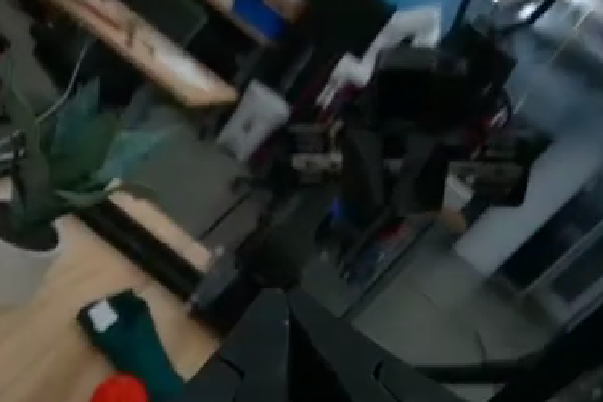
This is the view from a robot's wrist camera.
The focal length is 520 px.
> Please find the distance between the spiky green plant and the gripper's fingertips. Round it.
42 cm.
